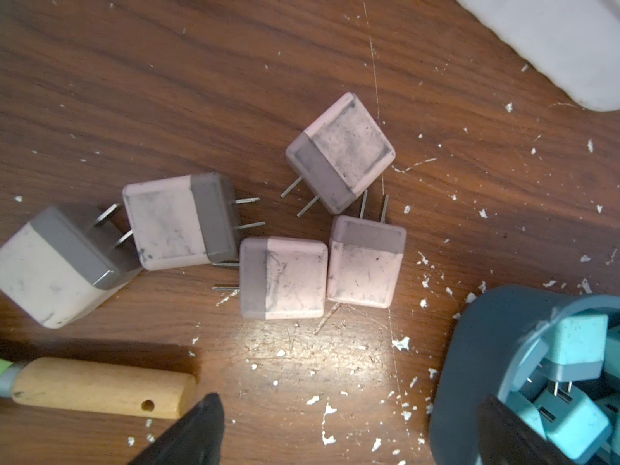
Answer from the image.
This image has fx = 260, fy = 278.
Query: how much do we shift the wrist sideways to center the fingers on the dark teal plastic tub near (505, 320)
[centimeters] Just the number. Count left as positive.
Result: -8.8
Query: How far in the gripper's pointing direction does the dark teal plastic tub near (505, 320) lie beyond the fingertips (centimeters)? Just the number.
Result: 4.9
